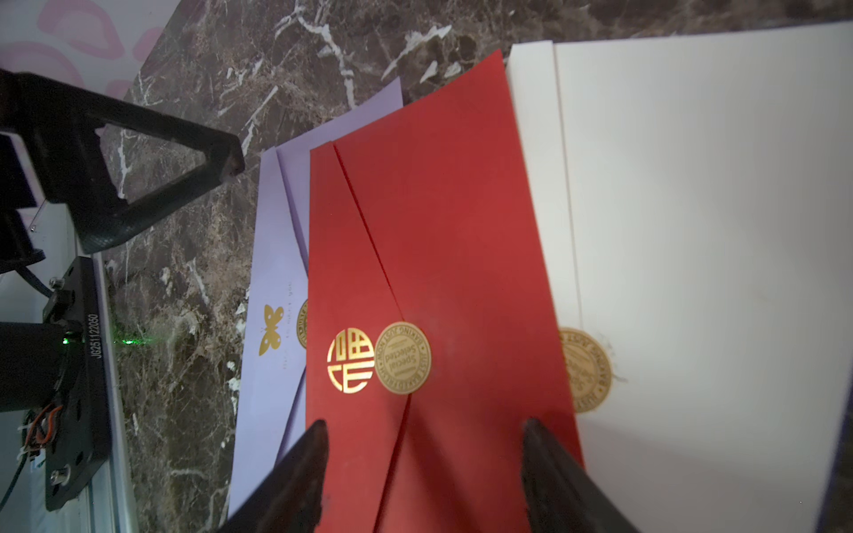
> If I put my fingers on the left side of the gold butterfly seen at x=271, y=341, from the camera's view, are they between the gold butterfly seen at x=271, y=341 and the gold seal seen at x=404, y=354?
no
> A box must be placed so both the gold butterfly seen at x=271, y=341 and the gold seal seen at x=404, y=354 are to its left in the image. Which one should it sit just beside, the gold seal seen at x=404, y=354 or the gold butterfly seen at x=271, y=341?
the gold seal
